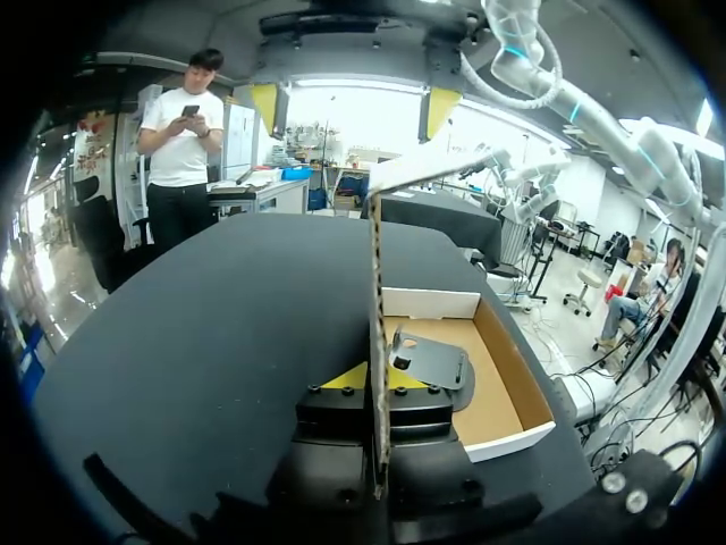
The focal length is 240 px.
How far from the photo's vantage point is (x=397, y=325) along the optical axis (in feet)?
0.962

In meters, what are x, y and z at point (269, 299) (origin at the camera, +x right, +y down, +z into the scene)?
(-0.144, 0.026, 0.310)

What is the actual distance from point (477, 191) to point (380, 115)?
225.7cm

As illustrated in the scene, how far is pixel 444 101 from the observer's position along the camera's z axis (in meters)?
0.114

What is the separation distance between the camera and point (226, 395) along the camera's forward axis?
17.0 cm

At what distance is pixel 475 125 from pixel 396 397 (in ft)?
16.512

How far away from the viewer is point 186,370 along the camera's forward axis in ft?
0.584

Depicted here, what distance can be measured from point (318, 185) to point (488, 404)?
4368mm

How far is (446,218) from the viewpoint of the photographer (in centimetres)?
114.0

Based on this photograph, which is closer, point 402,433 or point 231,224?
point 402,433

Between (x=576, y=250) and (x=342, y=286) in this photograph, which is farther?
(x=576, y=250)

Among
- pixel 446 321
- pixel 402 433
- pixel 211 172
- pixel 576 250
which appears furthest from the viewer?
pixel 576 250

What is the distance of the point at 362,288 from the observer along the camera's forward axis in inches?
14.29

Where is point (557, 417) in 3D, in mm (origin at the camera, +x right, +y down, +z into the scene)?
(200, 148, 169)

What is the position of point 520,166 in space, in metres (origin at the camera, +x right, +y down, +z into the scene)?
(0.859, -0.670, 1.091)

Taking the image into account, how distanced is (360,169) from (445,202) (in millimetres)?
3053

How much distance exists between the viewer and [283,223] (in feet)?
2.018

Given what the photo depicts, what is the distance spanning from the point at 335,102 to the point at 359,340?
4.836 m

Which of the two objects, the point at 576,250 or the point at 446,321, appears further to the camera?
the point at 576,250

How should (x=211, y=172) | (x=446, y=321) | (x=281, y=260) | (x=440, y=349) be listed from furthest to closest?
(x=211, y=172)
(x=281, y=260)
(x=446, y=321)
(x=440, y=349)

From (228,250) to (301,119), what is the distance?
15.201 feet

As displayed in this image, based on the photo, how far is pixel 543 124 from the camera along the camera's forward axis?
3.020m

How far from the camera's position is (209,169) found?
8.719ft
